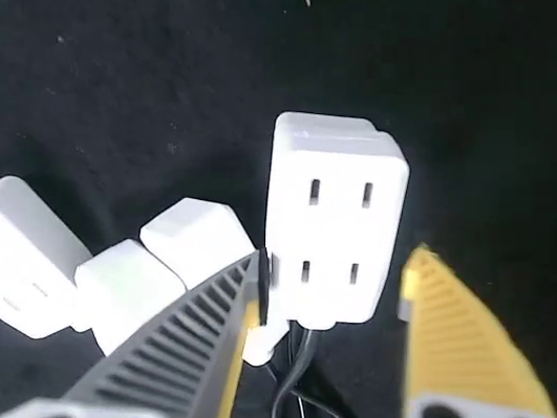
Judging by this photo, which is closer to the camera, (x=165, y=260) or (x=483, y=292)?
(x=165, y=260)

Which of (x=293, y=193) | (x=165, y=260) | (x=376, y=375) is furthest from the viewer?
(x=376, y=375)

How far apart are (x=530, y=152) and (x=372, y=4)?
2.59 inches

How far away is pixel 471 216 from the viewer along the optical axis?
0.15 m

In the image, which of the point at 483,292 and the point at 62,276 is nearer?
the point at 62,276

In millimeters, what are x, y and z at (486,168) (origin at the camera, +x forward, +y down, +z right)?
(147, -13, 64)

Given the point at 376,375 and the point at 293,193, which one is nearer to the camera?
the point at 293,193

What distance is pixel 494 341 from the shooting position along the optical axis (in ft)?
0.30

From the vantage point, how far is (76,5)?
131mm

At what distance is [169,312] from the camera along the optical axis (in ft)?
0.33

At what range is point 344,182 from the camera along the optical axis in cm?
10.2

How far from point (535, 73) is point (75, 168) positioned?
0.14 meters

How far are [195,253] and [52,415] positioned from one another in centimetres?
6.4

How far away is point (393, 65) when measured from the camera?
134 mm

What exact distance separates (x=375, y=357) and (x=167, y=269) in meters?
0.09

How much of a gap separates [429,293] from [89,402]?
0.240ft

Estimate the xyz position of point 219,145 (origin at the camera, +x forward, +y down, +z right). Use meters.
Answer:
(0.147, -0.020, -0.018)

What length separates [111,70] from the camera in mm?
138

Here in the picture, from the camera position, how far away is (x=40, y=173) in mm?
153

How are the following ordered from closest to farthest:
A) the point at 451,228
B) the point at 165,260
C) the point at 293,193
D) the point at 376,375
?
the point at 293,193, the point at 165,260, the point at 451,228, the point at 376,375

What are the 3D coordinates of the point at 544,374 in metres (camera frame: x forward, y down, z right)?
(0.181, 0.062, 0.100)

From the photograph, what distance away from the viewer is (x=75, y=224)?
16.1 cm

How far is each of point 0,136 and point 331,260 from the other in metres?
0.11
